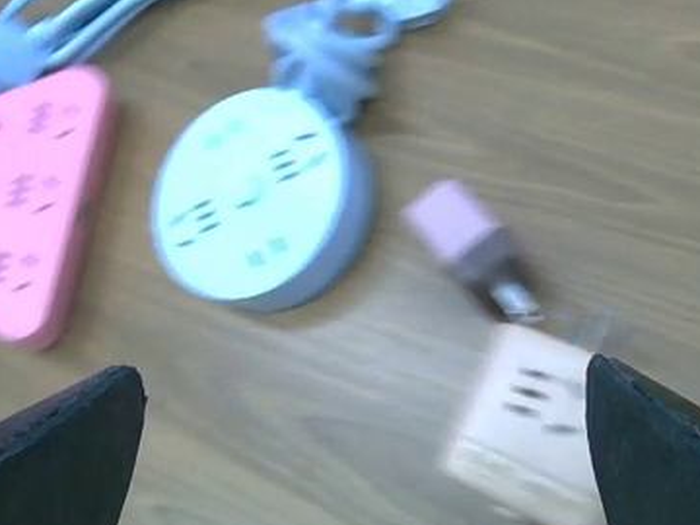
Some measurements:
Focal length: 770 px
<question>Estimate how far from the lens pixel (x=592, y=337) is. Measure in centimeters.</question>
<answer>30.0 centimeters</answer>
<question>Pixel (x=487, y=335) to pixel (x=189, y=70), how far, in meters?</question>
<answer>0.234 meters</answer>
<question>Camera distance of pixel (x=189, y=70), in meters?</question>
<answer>0.437 meters</answer>
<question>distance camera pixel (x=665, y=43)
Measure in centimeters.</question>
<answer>33.0 centimeters</answer>
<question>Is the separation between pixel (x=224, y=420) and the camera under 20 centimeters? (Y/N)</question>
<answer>N</answer>
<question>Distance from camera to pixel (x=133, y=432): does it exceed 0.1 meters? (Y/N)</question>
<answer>Y</answer>
